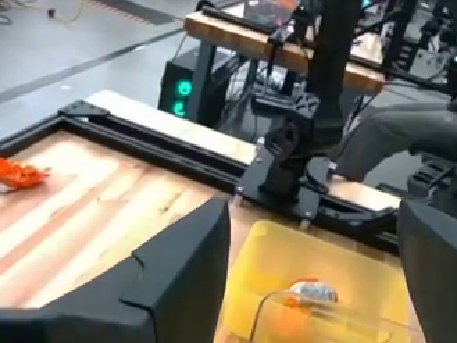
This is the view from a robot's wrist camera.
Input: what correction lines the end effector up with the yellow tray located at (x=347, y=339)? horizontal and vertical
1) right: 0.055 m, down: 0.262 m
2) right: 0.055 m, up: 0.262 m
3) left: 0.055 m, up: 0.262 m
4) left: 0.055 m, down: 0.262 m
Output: 1
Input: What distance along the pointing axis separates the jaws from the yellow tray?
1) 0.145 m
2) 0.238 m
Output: 2
